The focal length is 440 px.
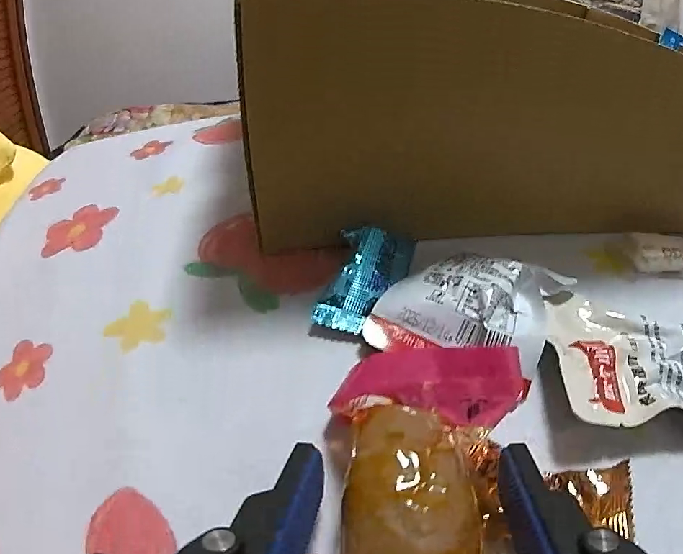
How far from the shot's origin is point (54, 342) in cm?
17.6

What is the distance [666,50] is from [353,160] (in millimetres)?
158

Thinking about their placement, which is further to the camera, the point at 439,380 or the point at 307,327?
the point at 307,327

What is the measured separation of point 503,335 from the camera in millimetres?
155

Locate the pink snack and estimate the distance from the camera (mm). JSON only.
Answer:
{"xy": [416, 490], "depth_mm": 93}

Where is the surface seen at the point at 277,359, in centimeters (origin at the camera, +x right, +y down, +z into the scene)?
(-2.5, 3.1, 16.7)

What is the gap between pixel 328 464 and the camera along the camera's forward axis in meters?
0.133

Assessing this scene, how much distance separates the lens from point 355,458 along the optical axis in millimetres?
105

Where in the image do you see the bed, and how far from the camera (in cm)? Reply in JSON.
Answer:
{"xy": [143, 411], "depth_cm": 14.9}

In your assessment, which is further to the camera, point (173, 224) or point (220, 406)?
point (173, 224)

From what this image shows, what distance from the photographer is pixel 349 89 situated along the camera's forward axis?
161 millimetres

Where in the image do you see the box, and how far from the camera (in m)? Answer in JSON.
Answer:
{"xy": [488, 137], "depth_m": 0.182}

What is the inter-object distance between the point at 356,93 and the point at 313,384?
11.2cm

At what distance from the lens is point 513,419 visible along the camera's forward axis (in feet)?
0.469

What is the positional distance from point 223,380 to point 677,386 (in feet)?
0.593

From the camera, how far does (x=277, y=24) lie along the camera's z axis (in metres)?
0.140

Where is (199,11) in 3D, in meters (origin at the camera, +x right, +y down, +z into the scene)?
(-0.666, -1.182, 1.636)

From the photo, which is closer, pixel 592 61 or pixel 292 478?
pixel 292 478

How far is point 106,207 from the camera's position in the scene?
26.3cm

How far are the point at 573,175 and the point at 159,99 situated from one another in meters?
2.099
